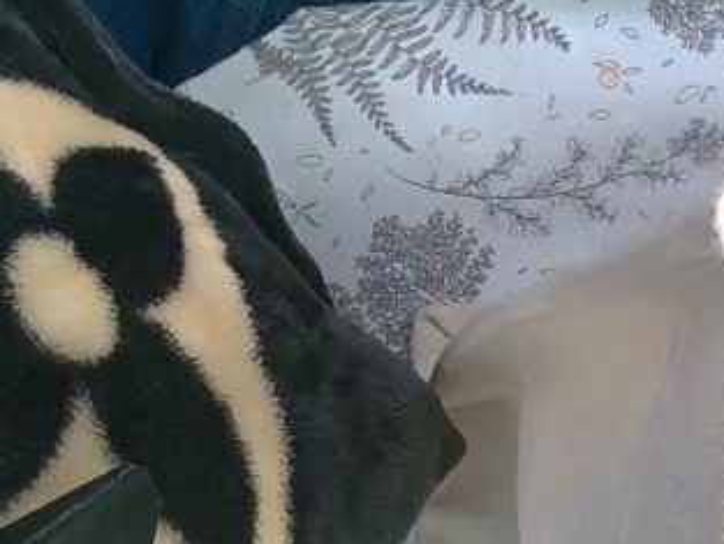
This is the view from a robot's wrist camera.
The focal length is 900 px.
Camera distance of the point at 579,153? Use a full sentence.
From where the picture was taken, the point at 579,153 is about 13.6 inches away.
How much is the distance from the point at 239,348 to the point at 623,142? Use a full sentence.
The point at 623,142 lies at a distance from the point at 239,348 of about 8.4 inches.
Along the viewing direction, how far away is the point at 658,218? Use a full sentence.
The range from the camera to the point at 658,218 is 13.6 inches.
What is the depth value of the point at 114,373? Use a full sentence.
The range from the camera to the point at 114,373 is 6.4 inches.
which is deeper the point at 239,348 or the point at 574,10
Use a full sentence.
Given the point at 239,348 and the point at 574,10, the farther one from the lens is the point at 574,10.
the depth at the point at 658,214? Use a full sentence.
The z-distance from the camera to the point at 658,214 is 13.6 inches.
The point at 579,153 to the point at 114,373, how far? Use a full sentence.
Measured point to point, the point at 579,153 and the point at 114,373 are 9.1 inches apart.
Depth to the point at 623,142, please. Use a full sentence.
The point at 623,142 has a depth from the camera of 13.6 inches.
